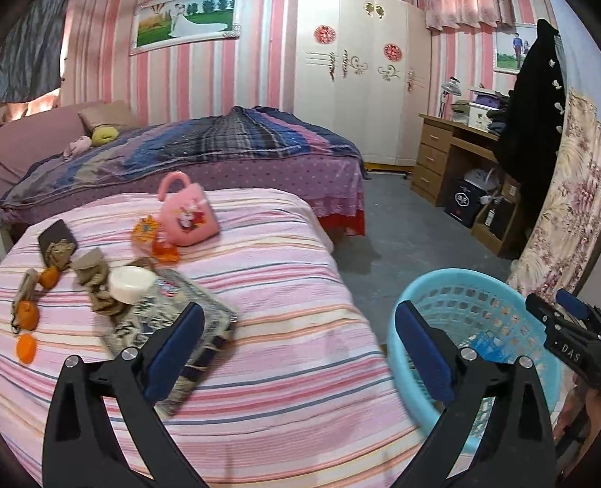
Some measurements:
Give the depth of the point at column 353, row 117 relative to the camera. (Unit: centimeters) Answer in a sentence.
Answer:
The range from the camera to the point at column 353, row 117 is 208.9 centimeters.
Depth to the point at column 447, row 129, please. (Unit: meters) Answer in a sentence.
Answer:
The range from the camera to the point at column 447, row 129 is 1.457 meters.
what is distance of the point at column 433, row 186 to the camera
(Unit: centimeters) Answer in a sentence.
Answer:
The z-distance from the camera to the point at column 433, row 186 is 175.8 centimeters.
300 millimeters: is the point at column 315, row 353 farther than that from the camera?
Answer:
Nope.
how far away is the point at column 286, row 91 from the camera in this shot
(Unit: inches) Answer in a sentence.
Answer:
From where the picture was taken, the point at column 286, row 91 is about 92.0 inches away.
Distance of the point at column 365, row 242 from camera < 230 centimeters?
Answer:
Yep.
